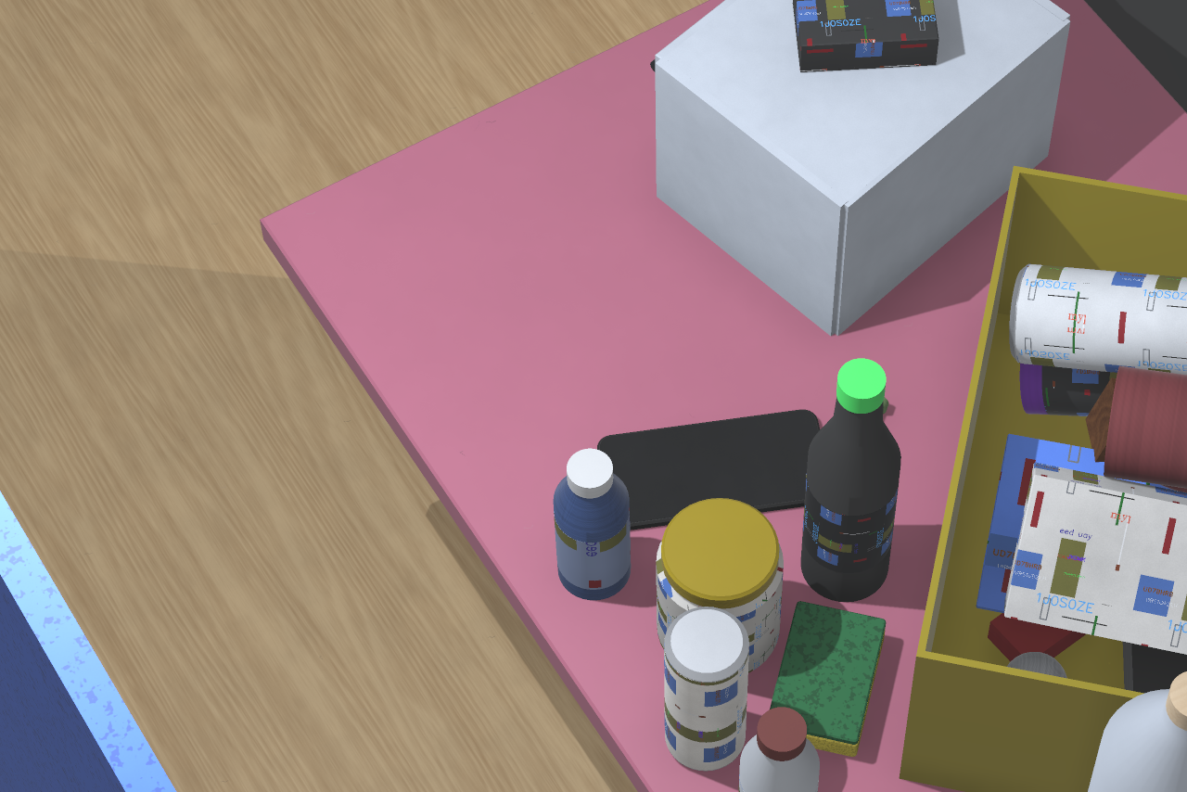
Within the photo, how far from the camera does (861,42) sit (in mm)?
2095

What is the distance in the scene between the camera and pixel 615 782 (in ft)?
9.31

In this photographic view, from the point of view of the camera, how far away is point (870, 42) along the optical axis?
209.5cm

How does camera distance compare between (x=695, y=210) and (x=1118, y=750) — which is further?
(x=695, y=210)

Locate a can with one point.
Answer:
(706, 687)

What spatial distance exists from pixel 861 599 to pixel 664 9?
1.39 metres

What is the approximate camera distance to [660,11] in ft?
10.95

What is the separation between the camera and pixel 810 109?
210.2 centimetres

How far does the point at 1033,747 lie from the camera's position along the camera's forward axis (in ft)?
6.30

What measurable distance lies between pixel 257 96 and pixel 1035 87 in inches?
51.56

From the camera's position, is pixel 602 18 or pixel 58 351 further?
pixel 602 18

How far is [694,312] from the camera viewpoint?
2.20 metres

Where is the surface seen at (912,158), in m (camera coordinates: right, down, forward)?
(0.218, -0.162, 2.085)

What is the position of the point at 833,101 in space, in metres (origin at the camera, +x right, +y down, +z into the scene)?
(0.165, -0.203, 2.106)

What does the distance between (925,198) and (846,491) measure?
28.7 cm

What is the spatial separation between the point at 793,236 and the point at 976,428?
186mm

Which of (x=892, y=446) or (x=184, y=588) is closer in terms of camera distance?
(x=892, y=446)

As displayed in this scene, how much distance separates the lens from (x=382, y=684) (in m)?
2.90

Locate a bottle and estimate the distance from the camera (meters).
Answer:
[592,527], 1.996 meters
